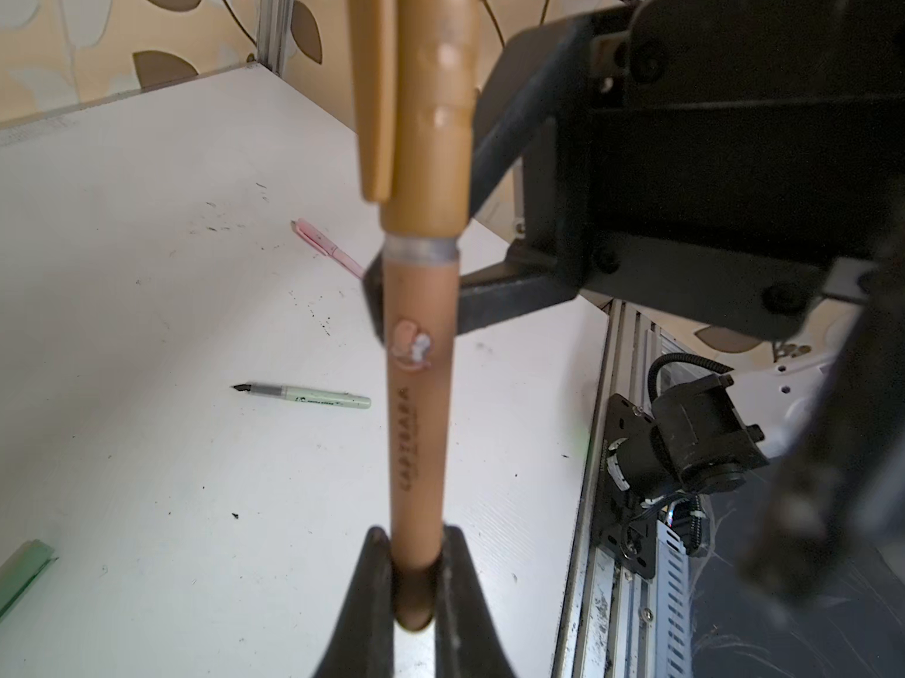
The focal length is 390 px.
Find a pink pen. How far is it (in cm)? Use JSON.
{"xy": [301, 227], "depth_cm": 47.5}
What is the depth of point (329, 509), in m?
0.32
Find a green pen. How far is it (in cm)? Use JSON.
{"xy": [262, 390], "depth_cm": 34.8}
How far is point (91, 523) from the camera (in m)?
0.26
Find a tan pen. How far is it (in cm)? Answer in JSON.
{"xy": [399, 49], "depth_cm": 4.6}
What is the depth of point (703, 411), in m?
0.37
